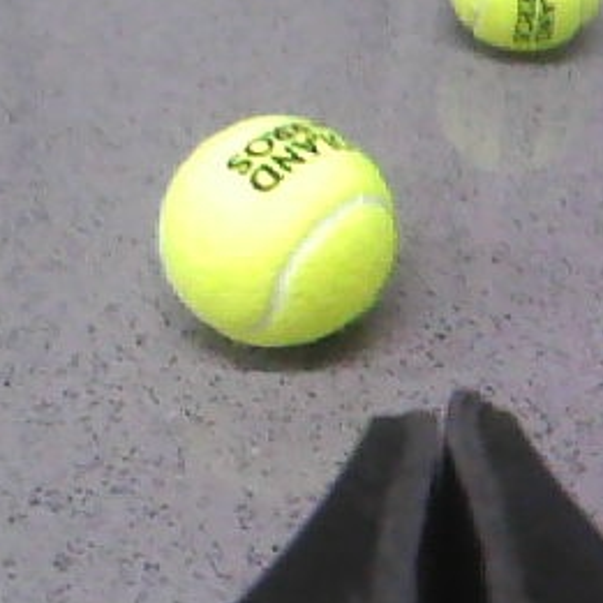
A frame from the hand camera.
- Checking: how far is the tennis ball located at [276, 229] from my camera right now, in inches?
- It's 12.0in away.
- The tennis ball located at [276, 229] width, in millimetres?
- Approximately 69mm.
